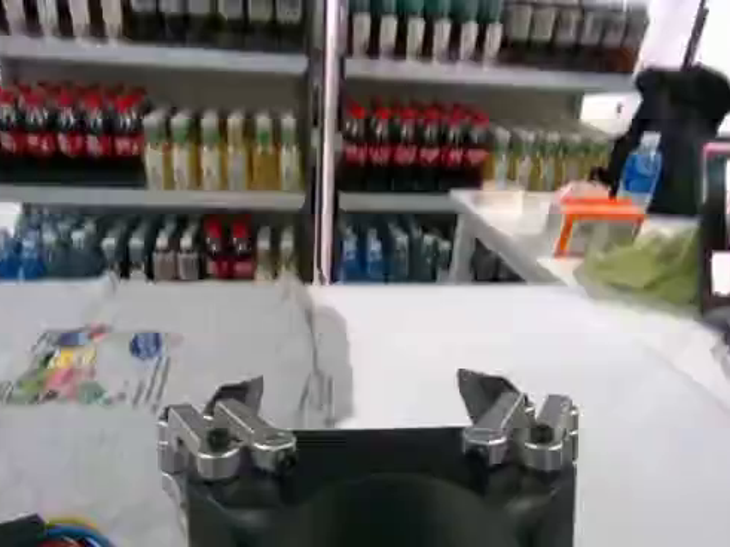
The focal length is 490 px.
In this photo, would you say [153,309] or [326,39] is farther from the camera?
[326,39]

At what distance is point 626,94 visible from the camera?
5.150ft

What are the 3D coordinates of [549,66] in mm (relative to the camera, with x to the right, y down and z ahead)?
(530, -596, 1434)

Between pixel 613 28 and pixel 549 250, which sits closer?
pixel 549 250

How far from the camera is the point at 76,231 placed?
136.7 centimetres

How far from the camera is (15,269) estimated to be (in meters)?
1.34

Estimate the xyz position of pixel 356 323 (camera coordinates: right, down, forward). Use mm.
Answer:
(-11, 61, 603)

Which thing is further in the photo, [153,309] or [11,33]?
[11,33]

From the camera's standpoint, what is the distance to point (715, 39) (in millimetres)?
2076

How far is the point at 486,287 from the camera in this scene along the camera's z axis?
28.90 inches

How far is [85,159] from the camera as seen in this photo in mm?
1285

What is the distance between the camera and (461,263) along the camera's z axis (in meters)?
1.33

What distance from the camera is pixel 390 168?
143.3 centimetres

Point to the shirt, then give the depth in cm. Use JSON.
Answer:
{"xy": [64, 372], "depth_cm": 46.6}

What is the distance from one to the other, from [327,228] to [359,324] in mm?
745

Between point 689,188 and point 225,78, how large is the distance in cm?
134.1

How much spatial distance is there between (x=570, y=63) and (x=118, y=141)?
1282 millimetres

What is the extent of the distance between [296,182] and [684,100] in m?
1.02
